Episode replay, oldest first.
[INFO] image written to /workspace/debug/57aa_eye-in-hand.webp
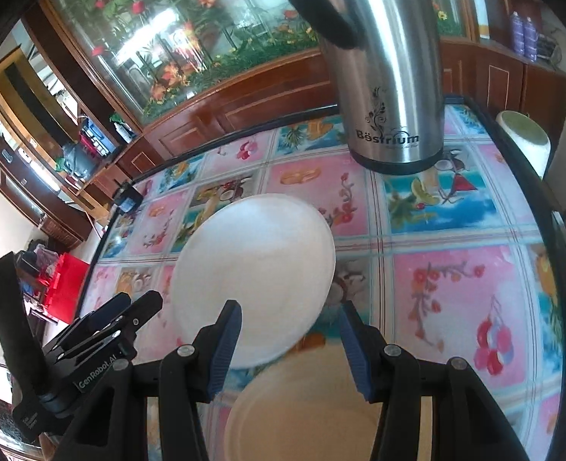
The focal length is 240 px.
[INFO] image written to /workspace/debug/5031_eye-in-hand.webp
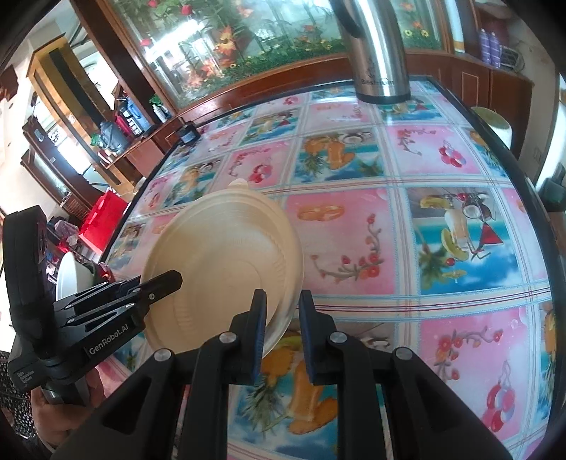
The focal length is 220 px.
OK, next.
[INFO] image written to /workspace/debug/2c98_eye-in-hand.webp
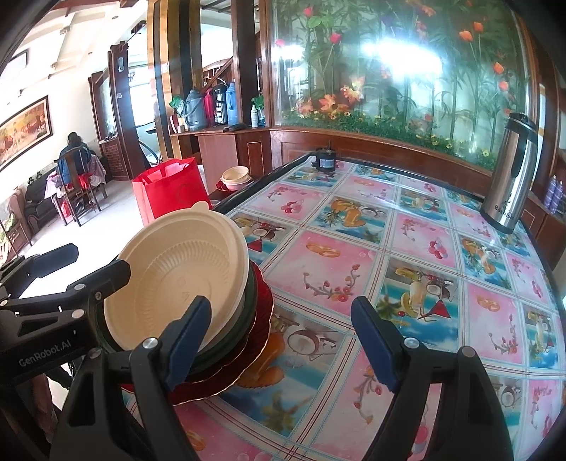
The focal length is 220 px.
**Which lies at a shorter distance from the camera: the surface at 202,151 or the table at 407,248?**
table at 407,248

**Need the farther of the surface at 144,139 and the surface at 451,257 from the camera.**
surface at 144,139

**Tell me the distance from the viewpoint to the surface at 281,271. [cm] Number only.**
29.2

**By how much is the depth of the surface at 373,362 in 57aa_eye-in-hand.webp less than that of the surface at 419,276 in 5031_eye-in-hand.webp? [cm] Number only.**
9.3

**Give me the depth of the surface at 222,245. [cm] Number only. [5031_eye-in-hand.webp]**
18.9

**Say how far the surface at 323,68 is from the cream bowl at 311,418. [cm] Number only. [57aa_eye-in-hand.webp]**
105.0

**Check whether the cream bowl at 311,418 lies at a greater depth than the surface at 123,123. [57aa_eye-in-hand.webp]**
No.

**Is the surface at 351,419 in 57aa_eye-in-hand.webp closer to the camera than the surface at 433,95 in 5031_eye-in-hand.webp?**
Yes.

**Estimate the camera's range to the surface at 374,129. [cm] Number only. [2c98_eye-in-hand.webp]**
109.7

